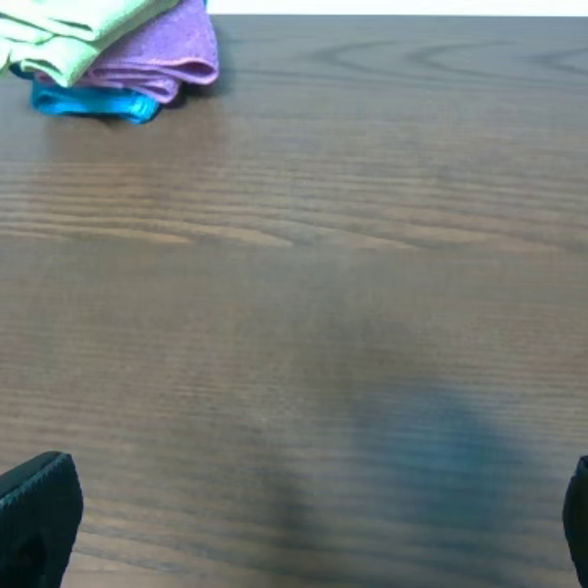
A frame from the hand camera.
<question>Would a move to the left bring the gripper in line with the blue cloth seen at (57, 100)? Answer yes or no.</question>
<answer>Yes</answer>
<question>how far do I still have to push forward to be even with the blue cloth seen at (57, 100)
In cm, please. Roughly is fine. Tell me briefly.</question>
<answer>Close to 37 centimetres.</answer>
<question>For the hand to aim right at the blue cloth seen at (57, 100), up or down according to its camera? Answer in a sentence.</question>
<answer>Camera frame says up.</answer>
